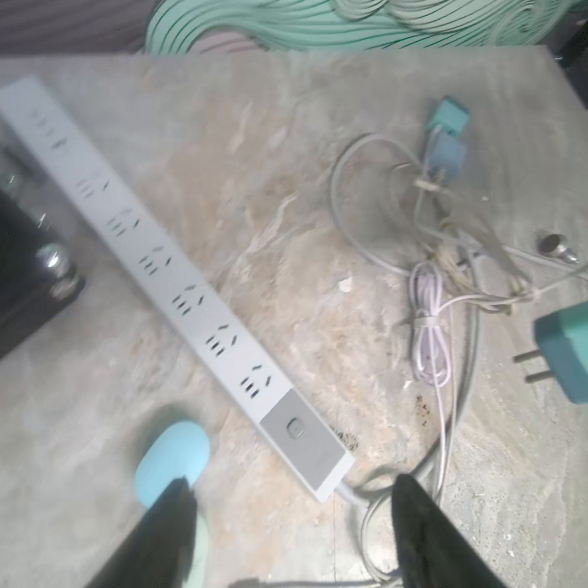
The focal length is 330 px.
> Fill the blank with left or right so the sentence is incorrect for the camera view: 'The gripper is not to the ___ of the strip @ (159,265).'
right
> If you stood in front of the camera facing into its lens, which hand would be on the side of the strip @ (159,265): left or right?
right
